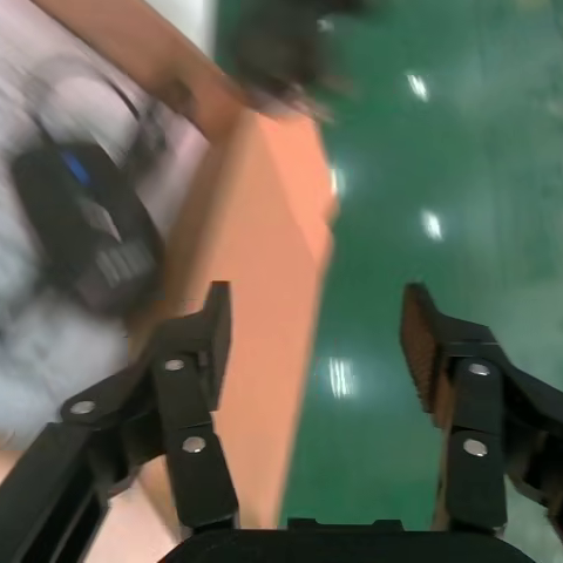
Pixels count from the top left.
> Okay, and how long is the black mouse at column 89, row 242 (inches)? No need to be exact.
approximately 4 in
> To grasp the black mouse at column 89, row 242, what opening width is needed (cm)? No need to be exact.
approximately 6 cm
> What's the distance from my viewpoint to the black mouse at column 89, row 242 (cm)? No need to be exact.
approximately 26 cm
